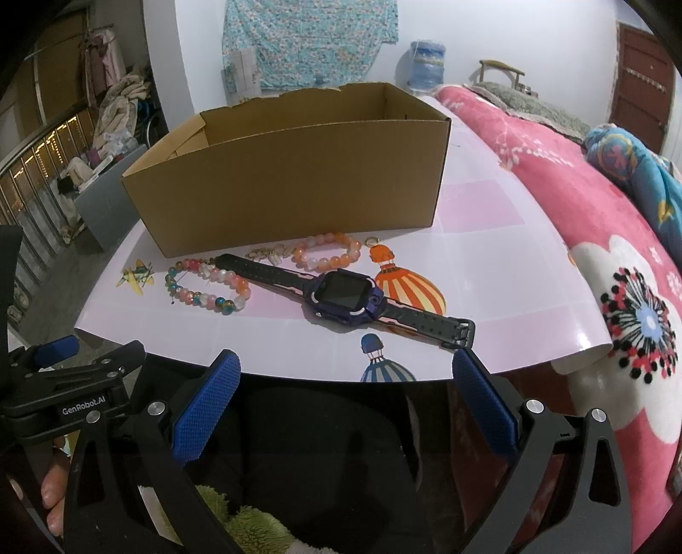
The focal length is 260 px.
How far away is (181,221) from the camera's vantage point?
216 mm

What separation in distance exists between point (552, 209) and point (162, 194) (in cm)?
42.8

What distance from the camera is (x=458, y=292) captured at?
0.656 feet

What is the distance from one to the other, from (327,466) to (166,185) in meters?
0.256

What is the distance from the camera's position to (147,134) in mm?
1325

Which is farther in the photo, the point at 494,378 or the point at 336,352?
the point at 336,352

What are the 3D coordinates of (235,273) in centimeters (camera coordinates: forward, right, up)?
(22.8, -10.5, 0.6)

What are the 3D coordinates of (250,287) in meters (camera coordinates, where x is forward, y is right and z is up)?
(0.216, -0.085, -0.007)

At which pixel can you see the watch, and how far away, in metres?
(346, 295), 0.188 metres

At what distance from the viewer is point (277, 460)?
0.449 ft

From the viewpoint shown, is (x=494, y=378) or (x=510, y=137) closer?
(x=494, y=378)

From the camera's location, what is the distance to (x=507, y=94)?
0.521 m

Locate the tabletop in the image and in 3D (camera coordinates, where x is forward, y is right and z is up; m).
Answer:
(489, 272), at (0.208, 0.124, 0.006)

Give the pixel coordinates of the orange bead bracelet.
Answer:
[327,255]

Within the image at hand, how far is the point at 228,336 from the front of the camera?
18.6 cm

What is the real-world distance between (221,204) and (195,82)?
70.83 inches

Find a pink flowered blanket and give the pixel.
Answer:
(596,239)

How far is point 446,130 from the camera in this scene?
177 millimetres

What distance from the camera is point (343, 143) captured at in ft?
0.622

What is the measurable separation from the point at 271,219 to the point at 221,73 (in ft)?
7.022

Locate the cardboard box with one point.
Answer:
[290,180]

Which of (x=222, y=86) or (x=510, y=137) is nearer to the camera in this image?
(x=510, y=137)
